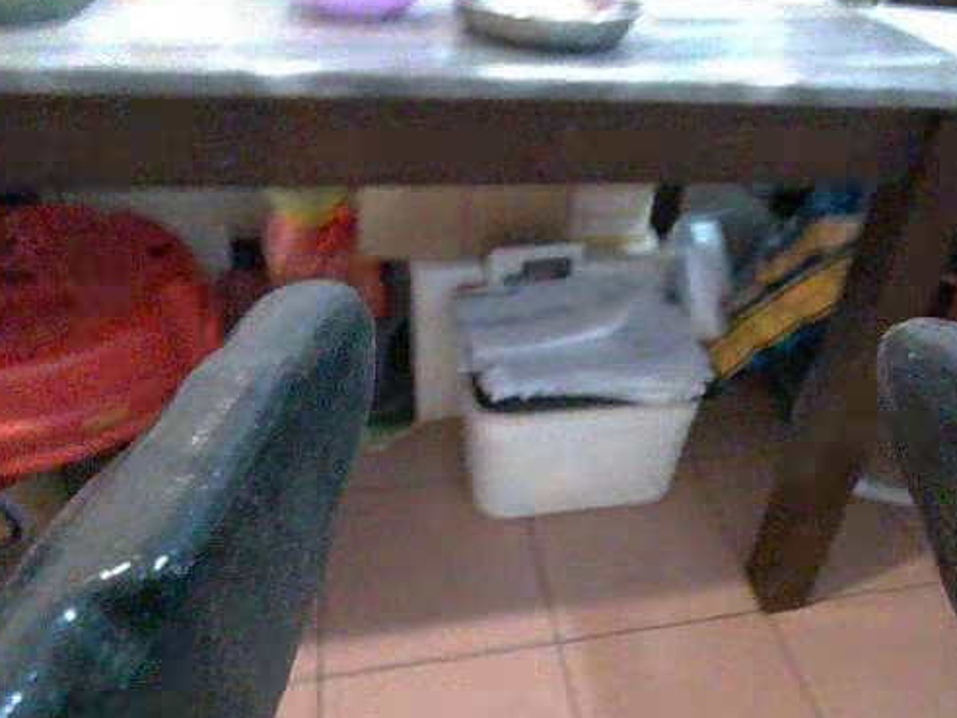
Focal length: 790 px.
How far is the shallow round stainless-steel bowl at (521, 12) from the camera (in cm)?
58.0
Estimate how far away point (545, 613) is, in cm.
100.1
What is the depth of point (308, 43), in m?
0.547
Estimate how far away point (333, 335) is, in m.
0.086
